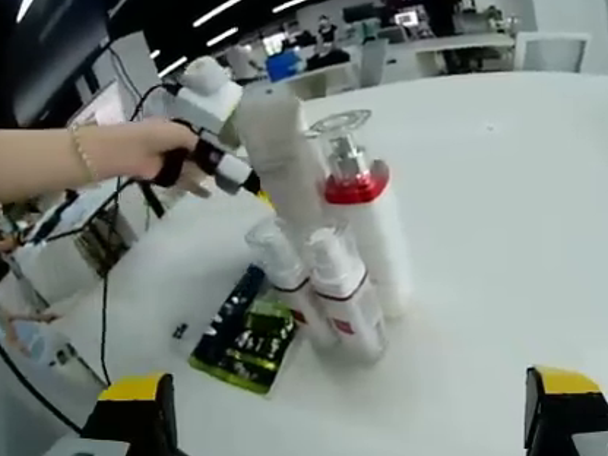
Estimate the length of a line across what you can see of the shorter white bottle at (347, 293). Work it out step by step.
Real size: about 3.4 cm
Endpoints: (322, 304), (372, 284)
Size in pixels = sqrt((372 - 322)^2 + (304 - 284)^2) = 54 px
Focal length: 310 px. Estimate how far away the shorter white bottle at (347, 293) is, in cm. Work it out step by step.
Depth = focal length * real size / size in pixels = 310 * 3.4 / 54 = 19.5 cm
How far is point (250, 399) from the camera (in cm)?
23.1
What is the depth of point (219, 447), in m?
0.197
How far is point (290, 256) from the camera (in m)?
0.194
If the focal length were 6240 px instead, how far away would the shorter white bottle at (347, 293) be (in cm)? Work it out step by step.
Depth = focal length * real size / size in pixels = 6240 * 3.4 / 54 = 392.9 cm
